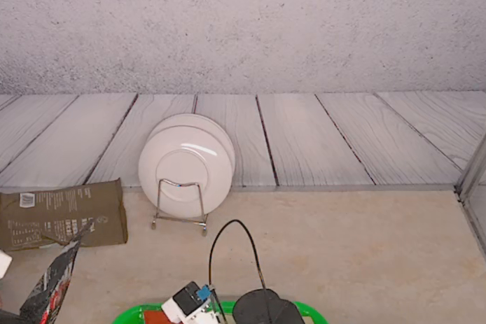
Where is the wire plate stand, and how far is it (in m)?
(202, 219), 1.142 m
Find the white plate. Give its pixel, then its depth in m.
(188, 162), 1.083 m
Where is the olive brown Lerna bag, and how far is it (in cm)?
(61, 215), 117.0 cm
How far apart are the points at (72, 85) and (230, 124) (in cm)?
33.6
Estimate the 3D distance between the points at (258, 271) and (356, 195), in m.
0.77
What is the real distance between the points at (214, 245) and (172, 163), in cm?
47.3
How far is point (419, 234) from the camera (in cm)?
116.7
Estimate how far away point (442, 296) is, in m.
1.05
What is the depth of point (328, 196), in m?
1.22
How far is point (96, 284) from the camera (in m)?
1.07
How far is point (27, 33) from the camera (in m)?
0.98
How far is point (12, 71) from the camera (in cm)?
103.8
